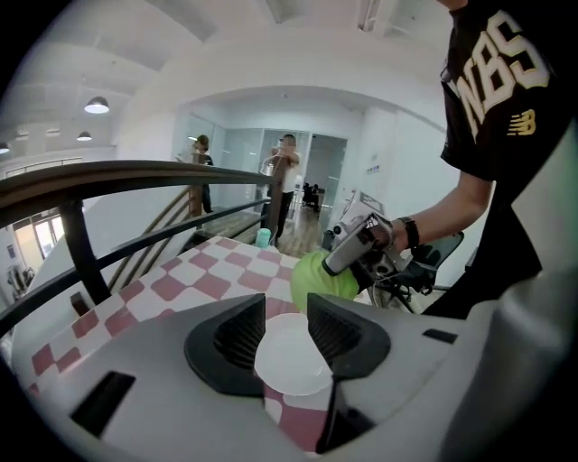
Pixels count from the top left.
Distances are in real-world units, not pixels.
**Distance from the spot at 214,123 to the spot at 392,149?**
The 3D distance between the spot at 392,149 and the spot at 214,123 comes to 4.104 metres.

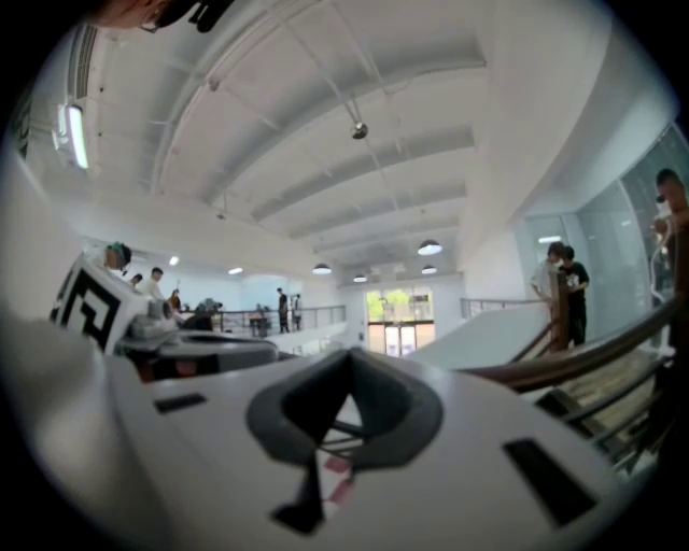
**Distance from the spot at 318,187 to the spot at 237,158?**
The 3D distance between the spot at 237,158 and the spot at 318,187 comes to 1.778 metres.

